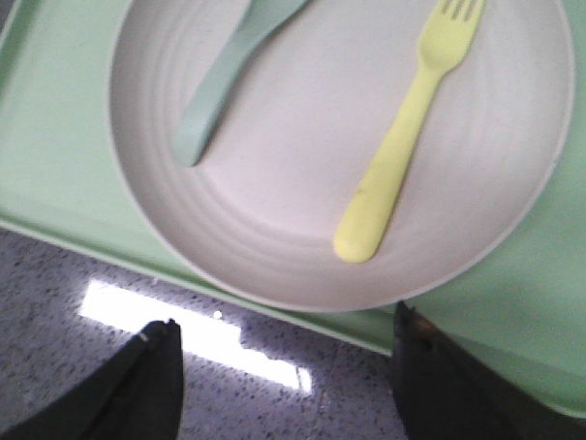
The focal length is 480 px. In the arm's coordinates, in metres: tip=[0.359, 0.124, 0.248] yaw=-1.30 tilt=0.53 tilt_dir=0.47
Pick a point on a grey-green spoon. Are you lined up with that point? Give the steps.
Grey-green spoon: at (255, 33)
Going straight down, the gripper lands at: (315, 322)
Error right in the image ≈ -0.028 m
Error up in the image ≈ 0.157 m
Image right, in the arm's axes = (cos(yaw), sin(yaw)) = (cos(-1.30), sin(-1.30)) = (0.267, -0.964)
Image up, in the arm's axes = (-sin(yaw), cos(yaw)) = (0.964, 0.267)
Move = error right × image right + error up × image up = -0.028 × (0.267, -0.964) + 0.157 × (0.964, 0.267) = (0.144, 0.069) m
New position = tip + move = (0.359, 0.124) + (0.144, 0.069) = (0.503, 0.193) m
Distance to move = √(0.144² + 0.069²) = 0.160 m
Lined up (within 0.02 m)? 0.160 ≥ 0.02, so no
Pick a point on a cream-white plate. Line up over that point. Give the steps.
Cream-white plate: at (251, 217)
Going straight down, the gripper lands at: (315, 322)
Error right in the image ≈ -0.033 m
Error up in the image ≈ 0.057 m
Image right, in the arm's axes = (cos(yaw), sin(yaw)) = (cos(-1.30), sin(-1.30)) = (0.267, -0.964)
Image up, in the arm's axes = (-sin(yaw), cos(yaw)) = (0.964, 0.267)
Move = error right × image right + error up × image up = -0.033 × (0.267, -0.964) + 0.057 × (0.964, 0.267) = (0.046, 0.047) m
New position = tip + move = (0.359, 0.124) + (0.046, 0.047) = (0.405, 0.171) m
Distance to move = √(0.046² + 0.047²) = 0.066 m
Lined up to begin with (within 0.02 m)? 0.066 ≥ 0.02, so no
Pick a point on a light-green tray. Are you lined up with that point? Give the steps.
Light-green tray: at (44, 181)
Going straight down, the gripper lands at: (315, 322)
Error right in the image ≈ -0.152 m
Error up in the image ≈ 0.082 m
Image right, in the arm's axes = (cos(yaw), sin(yaw)) = (cos(-1.30), sin(-1.30)) = (0.267, -0.964)
Image up, in the arm's axes = (-sin(yaw), cos(yaw)) = (0.964, 0.267)
Move = error right × image right + error up × image up = -0.152 × (0.267, -0.964) + 0.082 × (0.964, 0.267) = (0.038, 0.168) m
New position = tip + move = (0.359, 0.124) + (0.038, 0.168) = (0.397, 0.292) m
Distance to move = √(0.038² + 0.168²) = 0.172 m
Lined up (within 0.02 m)? 0.172 ≥ 0.02, so no
